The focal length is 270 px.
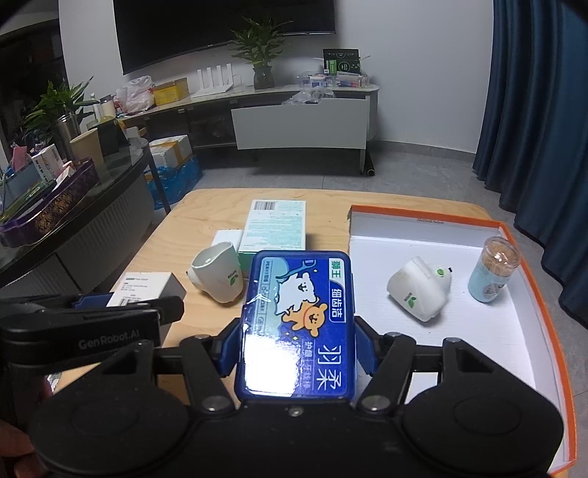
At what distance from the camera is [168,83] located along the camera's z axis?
1.251 meters

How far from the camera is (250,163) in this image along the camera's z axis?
1496mm

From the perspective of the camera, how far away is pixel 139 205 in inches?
26.12

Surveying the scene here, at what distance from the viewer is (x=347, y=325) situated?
0.374 feet

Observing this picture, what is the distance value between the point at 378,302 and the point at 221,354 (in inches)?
8.95

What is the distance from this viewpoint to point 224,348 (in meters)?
0.095

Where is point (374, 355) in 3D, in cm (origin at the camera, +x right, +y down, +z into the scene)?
(2.8, 3.5, 9.0)

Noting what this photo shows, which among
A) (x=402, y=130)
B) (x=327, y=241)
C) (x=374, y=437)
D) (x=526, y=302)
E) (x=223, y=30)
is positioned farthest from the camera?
(x=402, y=130)

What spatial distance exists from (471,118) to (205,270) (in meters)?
1.777

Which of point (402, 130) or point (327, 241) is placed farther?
point (402, 130)

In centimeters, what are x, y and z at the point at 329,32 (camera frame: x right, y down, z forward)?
(17.8, -117.4, 106.7)

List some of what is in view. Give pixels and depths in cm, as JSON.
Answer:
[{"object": "upright toothpick jar", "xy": [494, 270], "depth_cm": 23.2}, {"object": "shallow orange-rimmed tray", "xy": [423, 217], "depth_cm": 33.2}, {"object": "white rounded dispenser", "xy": [419, 289], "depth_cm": 24.2}, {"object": "glossy blue floss box", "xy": [298, 324], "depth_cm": 11.5}]

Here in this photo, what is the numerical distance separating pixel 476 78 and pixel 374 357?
1.810m

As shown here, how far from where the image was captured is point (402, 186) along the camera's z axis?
1.233m

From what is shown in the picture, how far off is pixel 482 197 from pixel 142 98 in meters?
1.973

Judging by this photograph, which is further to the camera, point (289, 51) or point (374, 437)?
point (289, 51)

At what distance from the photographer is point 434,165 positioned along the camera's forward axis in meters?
1.412

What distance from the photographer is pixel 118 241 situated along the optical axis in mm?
580
